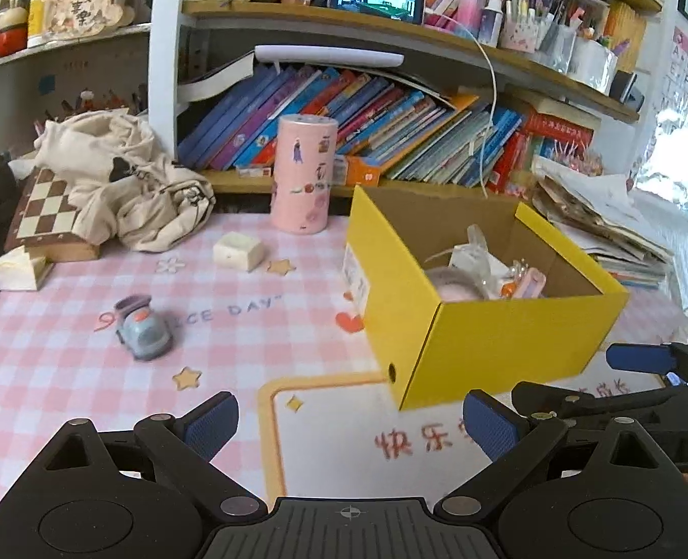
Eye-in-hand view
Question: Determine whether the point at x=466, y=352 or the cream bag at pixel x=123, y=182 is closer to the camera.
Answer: point at x=466, y=352

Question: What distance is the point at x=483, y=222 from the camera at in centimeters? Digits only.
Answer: 46.9

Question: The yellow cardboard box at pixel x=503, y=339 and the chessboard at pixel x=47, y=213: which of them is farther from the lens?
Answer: chessboard

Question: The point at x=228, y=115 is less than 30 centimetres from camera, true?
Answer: No.

